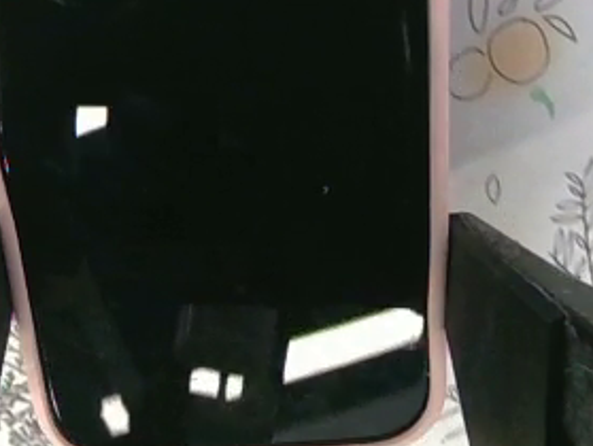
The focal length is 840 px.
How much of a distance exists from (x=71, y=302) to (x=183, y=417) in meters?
0.030

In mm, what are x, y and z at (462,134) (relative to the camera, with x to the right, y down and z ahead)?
(31, -17, 160)

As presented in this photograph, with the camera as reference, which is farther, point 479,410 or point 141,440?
point 141,440

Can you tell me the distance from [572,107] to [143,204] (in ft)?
0.274

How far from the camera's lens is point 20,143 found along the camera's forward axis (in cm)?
13.0

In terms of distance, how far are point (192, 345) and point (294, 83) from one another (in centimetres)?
5.0

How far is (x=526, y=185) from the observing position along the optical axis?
0.168 metres

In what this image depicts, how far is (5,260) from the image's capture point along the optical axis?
136mm

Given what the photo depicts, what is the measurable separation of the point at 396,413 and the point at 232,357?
0.104 feet

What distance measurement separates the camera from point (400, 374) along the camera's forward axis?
0.152 metres

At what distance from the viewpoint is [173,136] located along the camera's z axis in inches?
5.16

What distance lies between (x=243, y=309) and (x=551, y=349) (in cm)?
6.0

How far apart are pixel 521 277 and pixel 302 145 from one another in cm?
4.0

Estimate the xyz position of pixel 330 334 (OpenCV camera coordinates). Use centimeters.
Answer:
(0.6, 1.9, 14.8)

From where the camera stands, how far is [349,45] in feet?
0.416

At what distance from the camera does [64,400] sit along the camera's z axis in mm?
152

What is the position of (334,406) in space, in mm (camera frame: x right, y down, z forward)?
(7, 33, 155)

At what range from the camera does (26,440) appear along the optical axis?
0.182m

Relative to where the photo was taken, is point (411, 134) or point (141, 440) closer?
point (411, 134)

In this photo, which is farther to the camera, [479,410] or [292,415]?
[292,415]

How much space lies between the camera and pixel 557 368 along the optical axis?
97 millimetres
